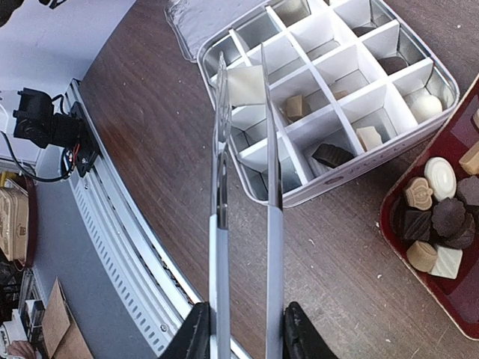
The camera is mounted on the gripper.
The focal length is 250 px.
The red tray at (447, 137) is located two hundred nine millimetres from the end effector's fingertips.
The alignment correction needed for the chocolate at (450, 211) in the tool frame is one hundred fifty-five millimetres right and five millimetres up.
